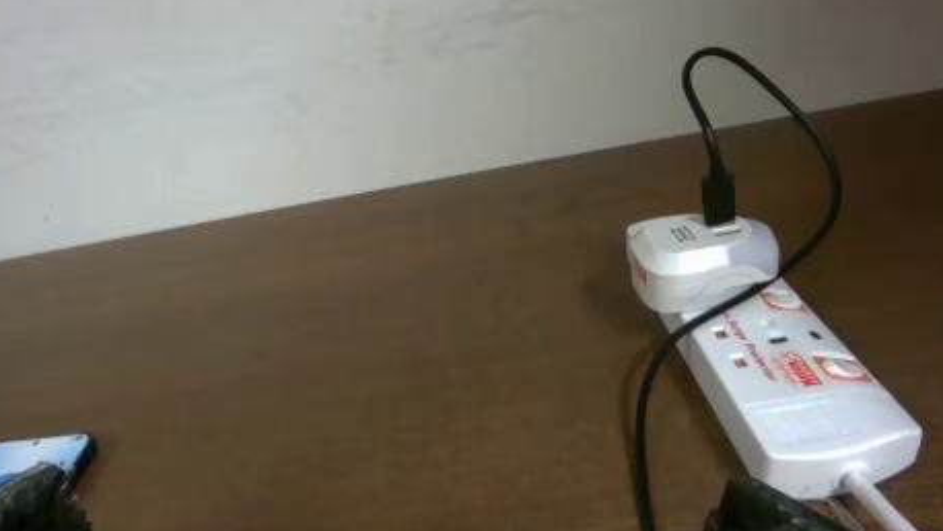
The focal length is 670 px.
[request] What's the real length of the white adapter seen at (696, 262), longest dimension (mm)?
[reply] I make the white adapter seen at (696, 262) about 71 mm.
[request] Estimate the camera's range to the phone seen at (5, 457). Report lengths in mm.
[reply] 378 mm.
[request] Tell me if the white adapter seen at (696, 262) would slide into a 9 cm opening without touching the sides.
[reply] Yes.
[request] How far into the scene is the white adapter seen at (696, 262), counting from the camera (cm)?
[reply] That's 33.8 cm.
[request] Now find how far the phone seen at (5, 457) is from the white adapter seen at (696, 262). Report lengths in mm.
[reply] It's about 393 mm.
